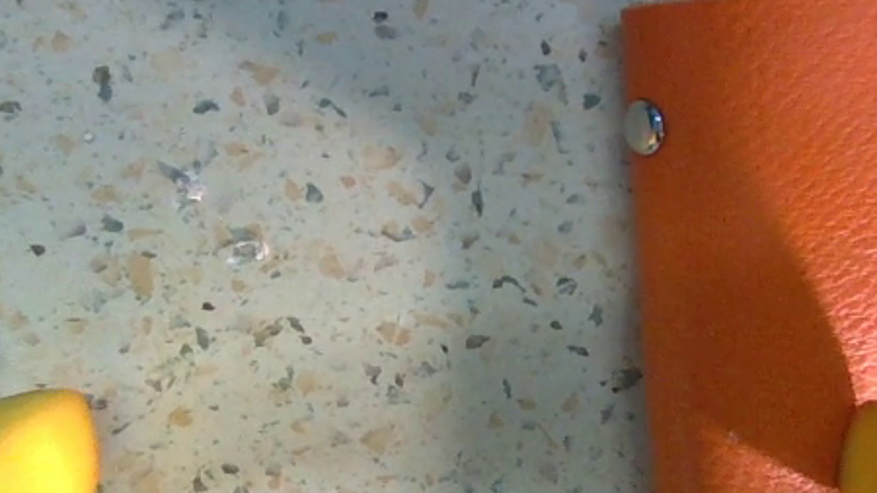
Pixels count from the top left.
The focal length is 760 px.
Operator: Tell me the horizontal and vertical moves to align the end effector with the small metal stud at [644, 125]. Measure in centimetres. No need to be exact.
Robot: right: 2 cm / up: 4 cm
